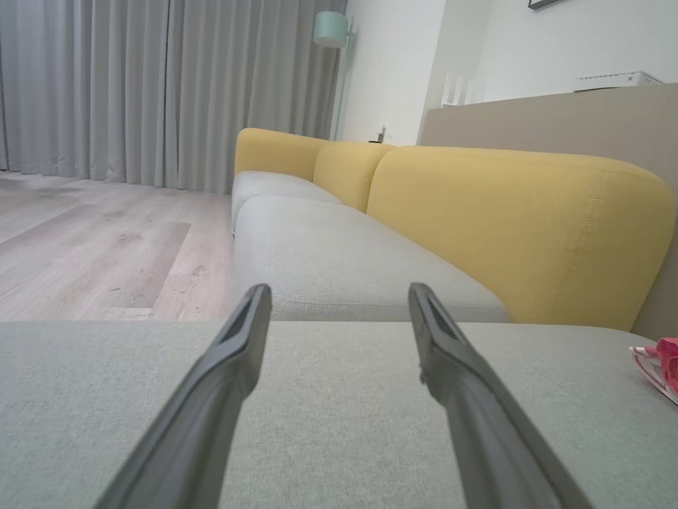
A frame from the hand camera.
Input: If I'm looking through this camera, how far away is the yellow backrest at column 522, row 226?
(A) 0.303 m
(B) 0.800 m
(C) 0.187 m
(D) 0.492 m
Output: B
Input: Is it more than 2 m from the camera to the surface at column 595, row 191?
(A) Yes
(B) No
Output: B
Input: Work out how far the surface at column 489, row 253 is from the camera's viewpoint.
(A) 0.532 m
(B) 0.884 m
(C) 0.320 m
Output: B
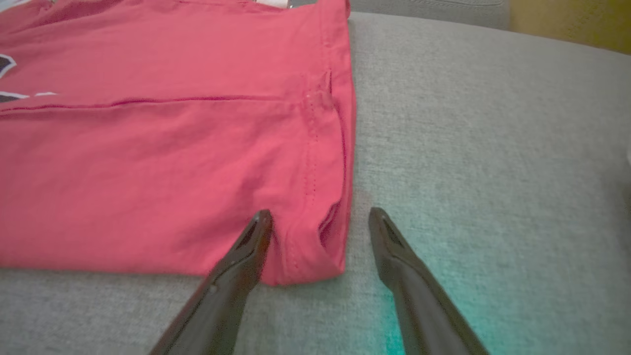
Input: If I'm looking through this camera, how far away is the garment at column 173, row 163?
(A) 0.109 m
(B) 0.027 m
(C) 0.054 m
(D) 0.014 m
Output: A
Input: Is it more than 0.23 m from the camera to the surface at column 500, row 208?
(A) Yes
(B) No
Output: B
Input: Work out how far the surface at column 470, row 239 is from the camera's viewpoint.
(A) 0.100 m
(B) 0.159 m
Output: A
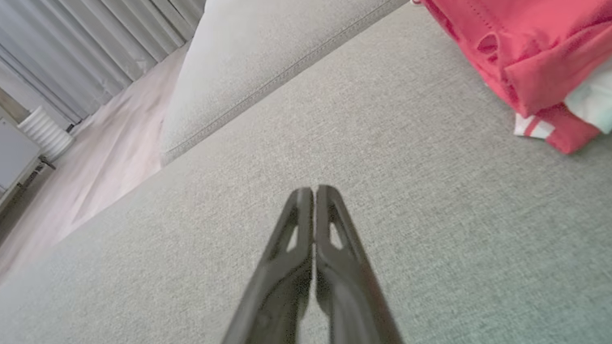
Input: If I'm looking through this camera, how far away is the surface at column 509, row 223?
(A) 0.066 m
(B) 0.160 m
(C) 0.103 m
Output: B
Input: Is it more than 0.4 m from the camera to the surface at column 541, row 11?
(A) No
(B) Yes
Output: A
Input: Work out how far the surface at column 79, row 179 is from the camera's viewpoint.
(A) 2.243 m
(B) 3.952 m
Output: A
